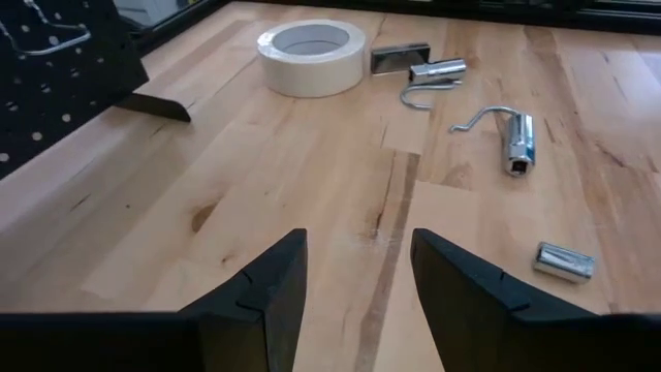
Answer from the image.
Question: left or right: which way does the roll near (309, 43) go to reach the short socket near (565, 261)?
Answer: right

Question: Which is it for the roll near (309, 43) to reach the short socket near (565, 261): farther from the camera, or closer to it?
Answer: closer

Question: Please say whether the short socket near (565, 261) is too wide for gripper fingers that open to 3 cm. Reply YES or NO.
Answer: NO

